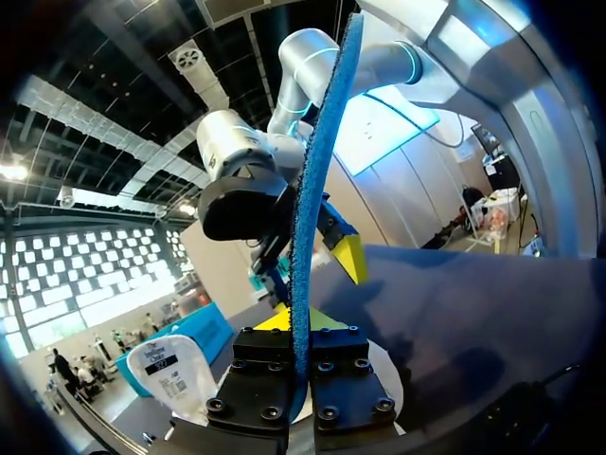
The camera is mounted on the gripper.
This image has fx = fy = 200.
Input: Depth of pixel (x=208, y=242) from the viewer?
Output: Roughly 8.0 ft.
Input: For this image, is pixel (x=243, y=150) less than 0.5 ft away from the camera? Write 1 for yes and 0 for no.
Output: 0
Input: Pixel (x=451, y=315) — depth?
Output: Roughly 0.6 ft.
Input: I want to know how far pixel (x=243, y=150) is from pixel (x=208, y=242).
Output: Roughly 8.2 ft.
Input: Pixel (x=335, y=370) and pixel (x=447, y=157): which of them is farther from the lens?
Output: Pixel (x=447, y=157).
